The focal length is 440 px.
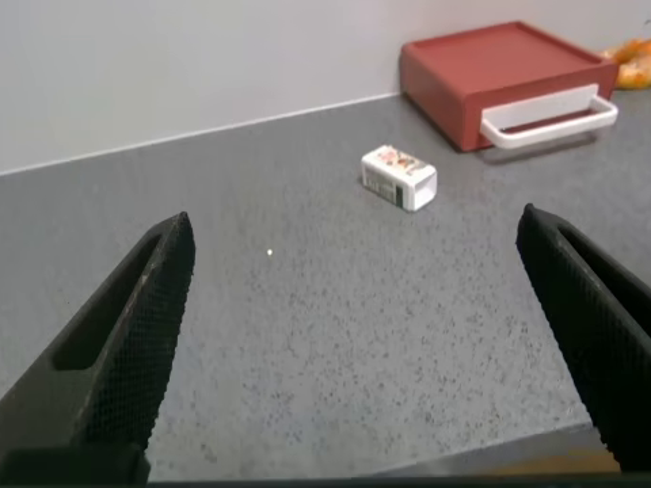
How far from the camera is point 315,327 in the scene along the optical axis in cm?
37.6

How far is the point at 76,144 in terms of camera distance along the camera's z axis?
67.7cm

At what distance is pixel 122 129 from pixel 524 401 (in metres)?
0.653

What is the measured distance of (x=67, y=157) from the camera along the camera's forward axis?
0.688 meters

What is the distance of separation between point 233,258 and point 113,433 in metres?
0.392

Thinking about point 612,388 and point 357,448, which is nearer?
point 612,388

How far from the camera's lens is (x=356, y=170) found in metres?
0.559

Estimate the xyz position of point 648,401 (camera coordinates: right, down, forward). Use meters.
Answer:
(0.053, 0.026, 0.072)

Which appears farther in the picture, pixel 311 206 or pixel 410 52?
pixel 410 52

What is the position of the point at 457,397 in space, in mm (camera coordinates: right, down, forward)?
(94, 110, 314)

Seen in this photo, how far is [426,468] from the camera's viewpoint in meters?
0.280

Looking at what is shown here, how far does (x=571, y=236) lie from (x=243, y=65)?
632mm

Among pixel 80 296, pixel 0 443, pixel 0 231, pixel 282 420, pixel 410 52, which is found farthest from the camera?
pixel 410 52

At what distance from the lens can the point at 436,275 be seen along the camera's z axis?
405mm

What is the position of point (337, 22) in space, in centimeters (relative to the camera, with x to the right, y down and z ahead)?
(1.7, -32.2, 63.4)

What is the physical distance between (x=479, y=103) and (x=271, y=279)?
0.315 m

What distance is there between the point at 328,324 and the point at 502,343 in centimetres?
14.0

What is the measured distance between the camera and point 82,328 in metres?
0.079

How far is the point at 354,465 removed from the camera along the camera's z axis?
11.28 inches

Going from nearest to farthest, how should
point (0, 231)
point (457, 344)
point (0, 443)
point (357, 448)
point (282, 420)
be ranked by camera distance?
point (0, 443) → point (357, 448) → point (282, 420) → point (457, 344) → point (0, 231)

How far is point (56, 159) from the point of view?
0.687 m

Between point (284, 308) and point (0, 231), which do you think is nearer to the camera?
point (284, 308)

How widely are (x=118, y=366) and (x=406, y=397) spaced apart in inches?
10.90
